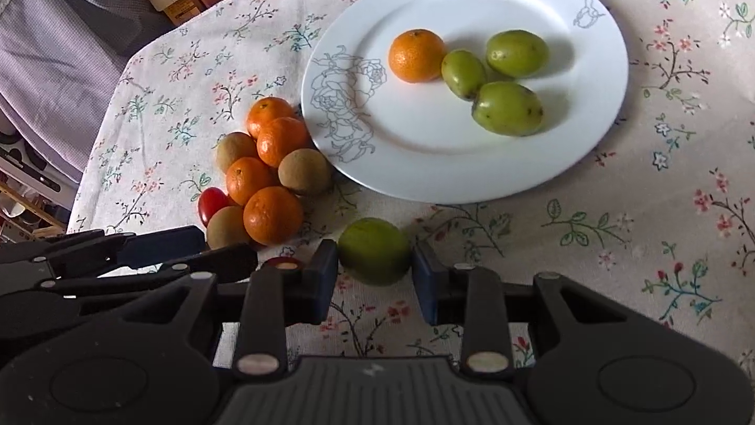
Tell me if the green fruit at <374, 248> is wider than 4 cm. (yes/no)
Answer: No.
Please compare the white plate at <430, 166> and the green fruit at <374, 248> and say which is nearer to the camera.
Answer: The green fruit.
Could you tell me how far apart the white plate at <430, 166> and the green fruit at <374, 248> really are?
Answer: 70 mm.
